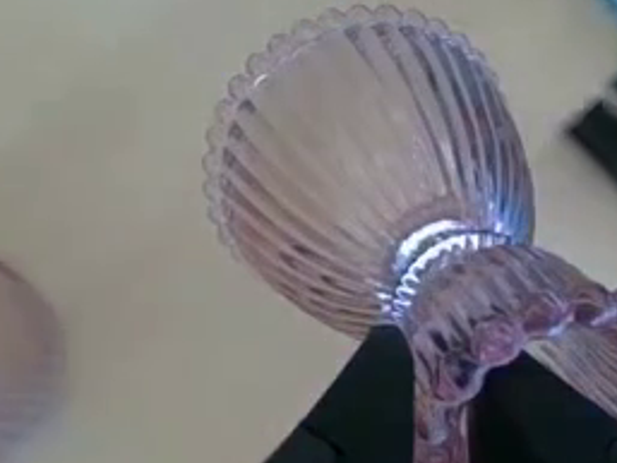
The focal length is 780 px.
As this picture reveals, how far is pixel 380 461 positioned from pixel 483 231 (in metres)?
0.065

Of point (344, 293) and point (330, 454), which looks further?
point (344, 293)

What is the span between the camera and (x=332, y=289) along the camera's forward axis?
0.134m

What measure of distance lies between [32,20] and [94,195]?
0.194 ft

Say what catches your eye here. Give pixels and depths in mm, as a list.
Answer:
- narrow waist (445, 245): 124 mm

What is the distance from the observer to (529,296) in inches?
4.14

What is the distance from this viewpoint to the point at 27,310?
0.249 m

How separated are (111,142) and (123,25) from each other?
38 mm

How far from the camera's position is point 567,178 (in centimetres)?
40.9

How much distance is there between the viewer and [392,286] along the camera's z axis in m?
0.127

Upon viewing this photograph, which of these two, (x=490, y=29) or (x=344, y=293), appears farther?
(x=490, y=29)

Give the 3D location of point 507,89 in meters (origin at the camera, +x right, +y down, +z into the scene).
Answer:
(0.068, -0.048, 0.261)

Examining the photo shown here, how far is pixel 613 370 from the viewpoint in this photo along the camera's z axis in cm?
11.0

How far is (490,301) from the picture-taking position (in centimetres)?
10.5

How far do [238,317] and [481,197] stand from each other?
0.137 metres

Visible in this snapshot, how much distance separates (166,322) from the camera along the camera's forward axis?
251 mm

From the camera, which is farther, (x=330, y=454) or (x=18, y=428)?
(x=18, y=428)

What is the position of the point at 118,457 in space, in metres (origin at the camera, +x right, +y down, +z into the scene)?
(-0.058, 0.070, 0.248)
